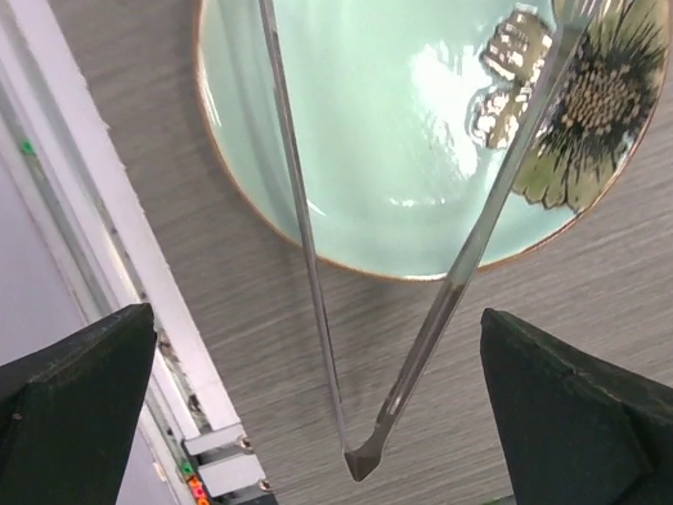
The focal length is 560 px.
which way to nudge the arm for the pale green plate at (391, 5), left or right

Right!

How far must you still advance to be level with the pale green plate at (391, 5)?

Around 159 mm forward.

